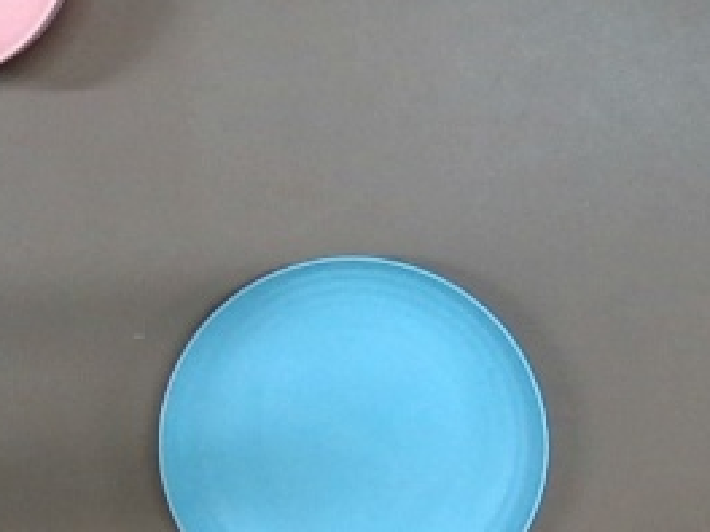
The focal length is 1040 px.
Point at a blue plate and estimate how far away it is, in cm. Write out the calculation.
Position in the image: (353, 423)
Endpoints: (160, 446), (547, 446)
Size in pixels = 547 - 160 = 387 px
True size ~ 20.3 cm
Distance from the camera = focal length * true size / size in pixels = 1040 * 20.3 / 387 = 54.6 cm
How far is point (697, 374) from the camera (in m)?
0.547
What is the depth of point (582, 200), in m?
0.535
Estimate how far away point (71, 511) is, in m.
0.561
